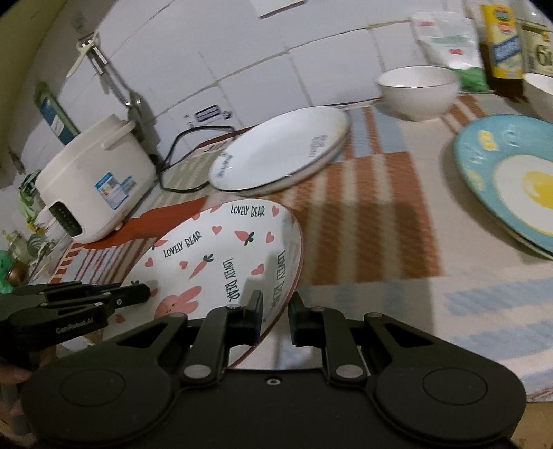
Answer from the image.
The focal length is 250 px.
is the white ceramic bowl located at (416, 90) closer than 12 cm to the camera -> no
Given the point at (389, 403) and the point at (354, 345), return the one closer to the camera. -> point at (389, 403)
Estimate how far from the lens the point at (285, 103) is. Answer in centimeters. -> 44.4
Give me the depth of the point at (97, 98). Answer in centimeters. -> 48.1
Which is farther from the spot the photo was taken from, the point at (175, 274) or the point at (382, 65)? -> point at (382, 65)
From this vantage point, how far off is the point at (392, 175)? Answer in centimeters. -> 23.1
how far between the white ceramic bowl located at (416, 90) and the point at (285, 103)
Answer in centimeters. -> 27.7
